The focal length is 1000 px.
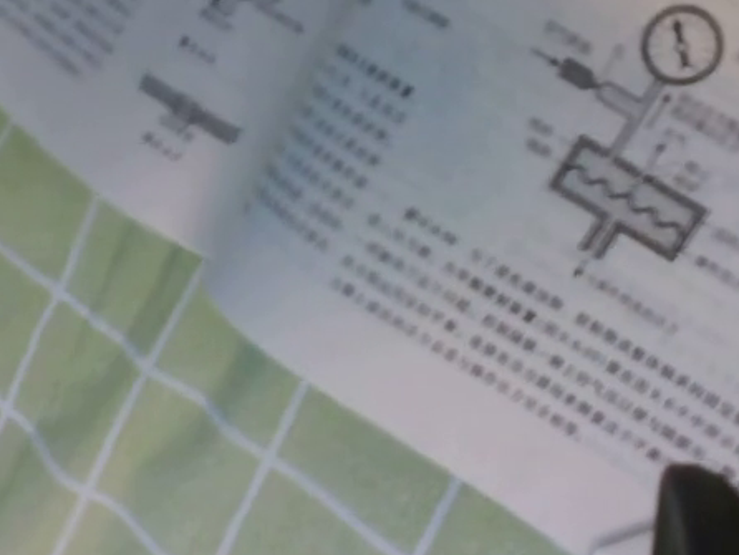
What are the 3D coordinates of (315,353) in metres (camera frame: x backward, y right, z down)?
(-0.218, -0.012, 0.016)

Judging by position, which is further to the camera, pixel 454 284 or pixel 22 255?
pixel 22 255

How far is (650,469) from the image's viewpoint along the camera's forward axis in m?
0.20

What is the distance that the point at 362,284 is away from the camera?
0.22 m

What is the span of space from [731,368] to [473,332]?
0.05 m

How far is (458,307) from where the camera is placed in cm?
21.0

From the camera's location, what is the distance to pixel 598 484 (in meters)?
0.20

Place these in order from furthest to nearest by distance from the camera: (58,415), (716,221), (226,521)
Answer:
(58,415)
(226,521)
(716,221)

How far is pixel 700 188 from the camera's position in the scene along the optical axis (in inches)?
7.74

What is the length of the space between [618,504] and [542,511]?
16 mm

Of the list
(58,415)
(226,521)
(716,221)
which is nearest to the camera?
(716,221)

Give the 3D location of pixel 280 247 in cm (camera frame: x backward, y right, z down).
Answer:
(-22.4, -2.0, -0.7)

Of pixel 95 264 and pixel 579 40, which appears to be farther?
pixel 95 264

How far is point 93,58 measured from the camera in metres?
0.27

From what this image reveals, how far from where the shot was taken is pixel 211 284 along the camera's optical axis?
0.774 feet

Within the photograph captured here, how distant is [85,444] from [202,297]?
59 millimetres

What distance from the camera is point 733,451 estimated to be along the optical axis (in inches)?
7.73

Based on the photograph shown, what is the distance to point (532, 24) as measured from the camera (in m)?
0.20

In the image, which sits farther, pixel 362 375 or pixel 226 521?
pixel 226 521

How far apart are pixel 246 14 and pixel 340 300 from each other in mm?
81

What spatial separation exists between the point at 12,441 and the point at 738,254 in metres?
0.22

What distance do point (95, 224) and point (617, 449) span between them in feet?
0.57

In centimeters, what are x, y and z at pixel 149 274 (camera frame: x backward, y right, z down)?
(-29.2, -6.3, -0.1)
